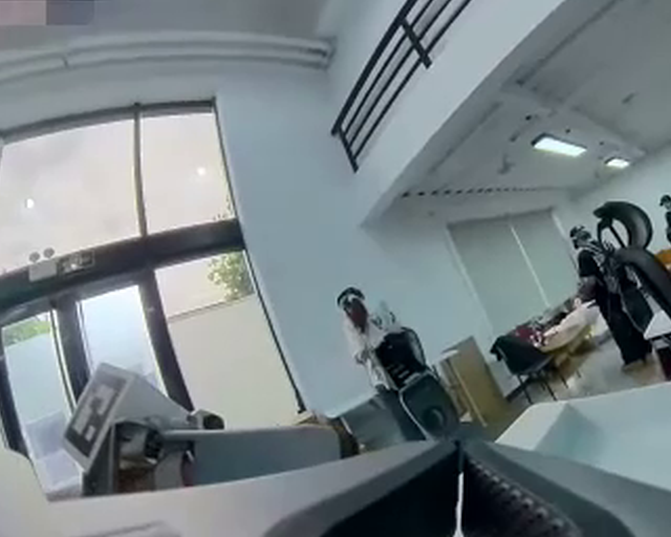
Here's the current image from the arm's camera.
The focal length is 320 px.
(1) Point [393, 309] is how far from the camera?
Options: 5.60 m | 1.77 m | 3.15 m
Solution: 3.15 m
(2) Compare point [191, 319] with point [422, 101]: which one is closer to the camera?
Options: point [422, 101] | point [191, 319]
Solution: point [422, 101]
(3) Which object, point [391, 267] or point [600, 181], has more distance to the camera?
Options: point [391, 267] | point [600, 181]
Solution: point [600, 181]
